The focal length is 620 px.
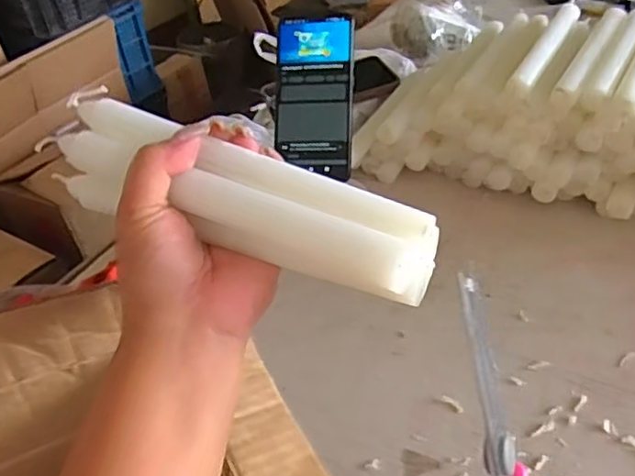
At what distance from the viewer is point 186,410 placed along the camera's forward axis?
274mm

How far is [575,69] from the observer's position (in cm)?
54.8

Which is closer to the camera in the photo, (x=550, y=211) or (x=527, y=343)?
(x=527, y=343)

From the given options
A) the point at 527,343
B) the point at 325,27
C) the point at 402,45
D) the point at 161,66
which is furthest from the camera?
the point at 161,66

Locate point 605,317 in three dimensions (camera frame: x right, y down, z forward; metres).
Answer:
(0.229, 0.064, 0.494)

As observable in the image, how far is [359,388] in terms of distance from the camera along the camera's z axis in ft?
1.57

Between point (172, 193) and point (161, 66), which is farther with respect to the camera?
point (161, 66)

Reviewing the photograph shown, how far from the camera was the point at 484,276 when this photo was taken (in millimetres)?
572

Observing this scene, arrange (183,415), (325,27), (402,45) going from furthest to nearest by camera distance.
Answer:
(402,45) > (325,27) > (183,415)

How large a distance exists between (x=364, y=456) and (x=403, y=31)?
0.67 meters

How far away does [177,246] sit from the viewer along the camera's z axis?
0.940 ft

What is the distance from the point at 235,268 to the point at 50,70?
1612 millimetres

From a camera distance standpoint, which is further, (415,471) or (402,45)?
(402,45)

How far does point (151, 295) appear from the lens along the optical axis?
11.09 inches

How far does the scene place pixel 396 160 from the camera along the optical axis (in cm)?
69.5

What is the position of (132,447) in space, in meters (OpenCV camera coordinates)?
(-0.076, 0.086, 0.261)

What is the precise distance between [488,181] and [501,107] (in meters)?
0.08

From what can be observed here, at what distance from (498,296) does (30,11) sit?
5.464 feet

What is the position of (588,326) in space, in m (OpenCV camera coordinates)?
(0.214, 0.070, 0.490)

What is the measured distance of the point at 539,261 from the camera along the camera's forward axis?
58.5 cm

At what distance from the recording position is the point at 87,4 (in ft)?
6.00

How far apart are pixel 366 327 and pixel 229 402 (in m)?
0.24

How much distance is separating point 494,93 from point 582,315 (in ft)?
0.74
